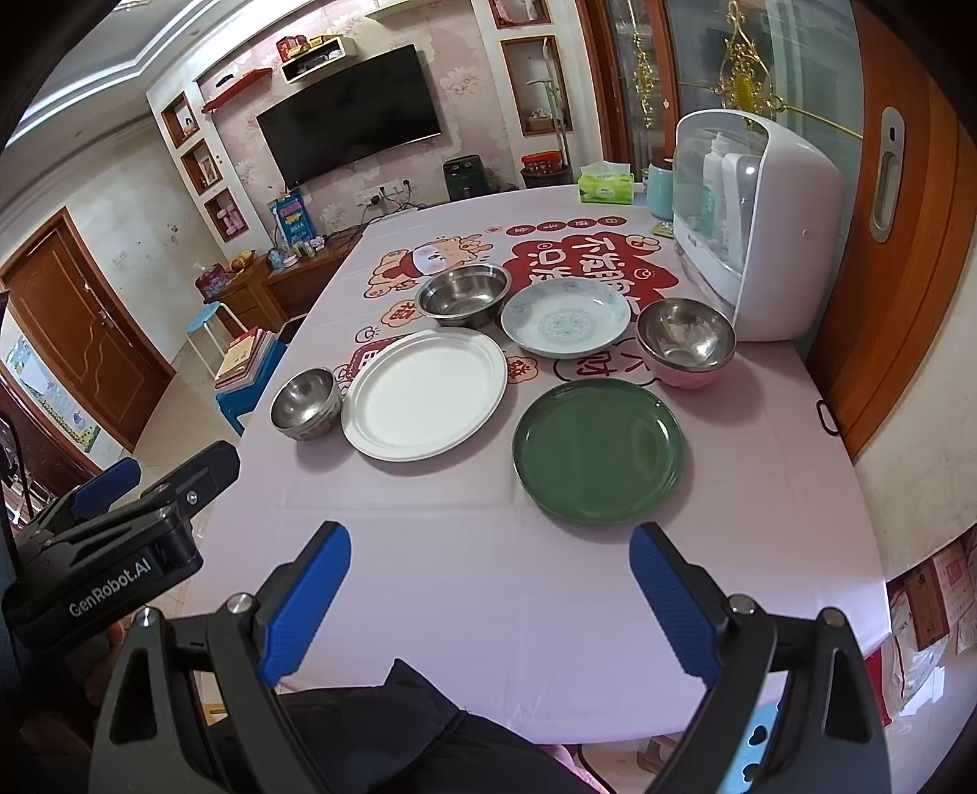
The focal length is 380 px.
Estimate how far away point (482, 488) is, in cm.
38.1
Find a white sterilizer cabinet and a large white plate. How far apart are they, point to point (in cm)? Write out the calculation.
White sterilizer cabinet: at (758, 225), depth ≈ 27.4 cm
Large white plate: at (424, 394), depth ≈ 48.3 cm
Offset across the image ≈ 40.0 cm
Depth offset = 48.3 − 27.4 = 20.9 cm
Distance = √(offset across the image² + depth offset²) = √(40.0² + 20.9²) = 45.1 cm
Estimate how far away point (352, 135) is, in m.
1.60
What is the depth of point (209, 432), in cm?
181.3
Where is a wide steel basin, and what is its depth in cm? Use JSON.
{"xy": [463, 293], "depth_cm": 58.8}
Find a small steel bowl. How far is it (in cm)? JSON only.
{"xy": [305, 402], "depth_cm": 48.4}
